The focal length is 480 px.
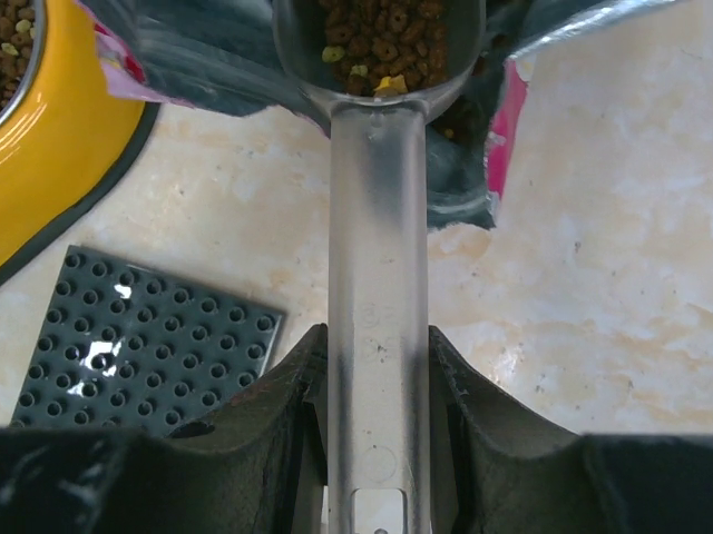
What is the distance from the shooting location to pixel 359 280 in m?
0.117

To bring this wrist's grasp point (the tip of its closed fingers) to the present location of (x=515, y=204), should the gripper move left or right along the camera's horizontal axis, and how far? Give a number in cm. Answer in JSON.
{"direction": "right", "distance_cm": 8.3}

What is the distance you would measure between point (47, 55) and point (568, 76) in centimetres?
27.4

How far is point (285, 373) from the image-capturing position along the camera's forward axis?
10.3 centimetres

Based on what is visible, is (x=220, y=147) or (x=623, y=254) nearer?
(x=623, y=254)

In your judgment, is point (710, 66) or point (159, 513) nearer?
point (159, 513)

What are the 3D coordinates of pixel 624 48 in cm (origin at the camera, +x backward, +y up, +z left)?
(-26.5, 12.6, -15.4)

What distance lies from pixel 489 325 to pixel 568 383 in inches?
2.17

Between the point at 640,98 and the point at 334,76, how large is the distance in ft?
0.713

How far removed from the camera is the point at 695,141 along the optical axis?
26.0 centimetres

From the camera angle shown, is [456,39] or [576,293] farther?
[576,293]

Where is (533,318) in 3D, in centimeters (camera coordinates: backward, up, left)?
(-26.5, -2.9, -10.0)

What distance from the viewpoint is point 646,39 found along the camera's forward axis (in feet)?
0.866

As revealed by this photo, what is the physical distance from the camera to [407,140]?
0.405ft

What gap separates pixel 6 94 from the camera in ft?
0.925

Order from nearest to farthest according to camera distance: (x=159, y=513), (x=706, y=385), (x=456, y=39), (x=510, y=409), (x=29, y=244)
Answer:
(x=159, y=513) → (x=510, y=409) → (x=456, y=39) → (x=706, y=385) → (x=29, y=244)

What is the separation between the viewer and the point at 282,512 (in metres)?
0.064

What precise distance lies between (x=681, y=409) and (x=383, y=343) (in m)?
0.235

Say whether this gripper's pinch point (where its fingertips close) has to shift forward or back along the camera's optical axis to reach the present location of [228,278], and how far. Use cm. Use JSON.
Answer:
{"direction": "forward", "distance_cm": 13.2}

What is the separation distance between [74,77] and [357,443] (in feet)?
0.799

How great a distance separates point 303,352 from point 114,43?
0.288ft

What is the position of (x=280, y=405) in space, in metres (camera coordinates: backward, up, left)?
(-0.086, -0.025, 0.013)

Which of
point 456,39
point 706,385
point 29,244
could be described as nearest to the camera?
point 456,39

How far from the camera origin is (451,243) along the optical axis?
27.0 centimetres

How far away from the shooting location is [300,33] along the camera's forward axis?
0.131 m

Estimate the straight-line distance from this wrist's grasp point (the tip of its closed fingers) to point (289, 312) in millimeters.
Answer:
136

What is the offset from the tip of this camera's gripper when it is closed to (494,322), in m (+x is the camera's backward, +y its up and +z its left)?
(-0.118, -0.010, -0.071)
